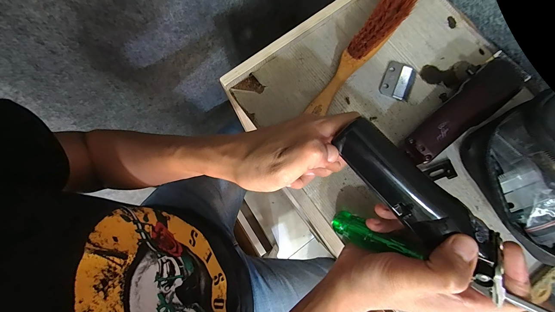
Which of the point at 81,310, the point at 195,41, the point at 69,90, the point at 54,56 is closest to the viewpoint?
the point at 81,310

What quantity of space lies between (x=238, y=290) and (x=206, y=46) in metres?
0.527

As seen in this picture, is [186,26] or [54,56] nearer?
[54,56]

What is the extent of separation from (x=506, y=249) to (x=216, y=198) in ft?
1.708

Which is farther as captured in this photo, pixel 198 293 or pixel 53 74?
pixel 53 74

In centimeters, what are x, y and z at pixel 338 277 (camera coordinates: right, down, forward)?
(5.9, 11.7, 23.9)

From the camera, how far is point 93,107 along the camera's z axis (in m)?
0.516

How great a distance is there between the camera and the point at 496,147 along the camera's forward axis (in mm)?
274

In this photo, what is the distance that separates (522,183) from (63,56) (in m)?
0.639

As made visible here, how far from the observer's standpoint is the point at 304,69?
32.0 cm

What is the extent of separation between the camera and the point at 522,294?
0.186 m

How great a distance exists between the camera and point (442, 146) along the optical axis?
26.2cm

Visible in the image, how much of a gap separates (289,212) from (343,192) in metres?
0.908

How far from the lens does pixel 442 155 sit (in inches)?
11.54

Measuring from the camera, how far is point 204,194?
58.5 cm

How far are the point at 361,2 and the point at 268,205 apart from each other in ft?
3.132

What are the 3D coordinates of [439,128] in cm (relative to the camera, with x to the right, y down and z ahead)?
(17.0, -2.9, 26.0)

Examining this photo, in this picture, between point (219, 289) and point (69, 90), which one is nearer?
point (219, 289)

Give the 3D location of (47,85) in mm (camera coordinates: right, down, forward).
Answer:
(-385, -118, 416)

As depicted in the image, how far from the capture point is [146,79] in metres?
0.550

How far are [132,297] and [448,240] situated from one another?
278mm

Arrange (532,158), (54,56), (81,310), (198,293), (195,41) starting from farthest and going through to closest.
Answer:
(195,41) → (54,56) → (198,293) → (532,158) → (81,310)

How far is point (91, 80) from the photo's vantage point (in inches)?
18.16
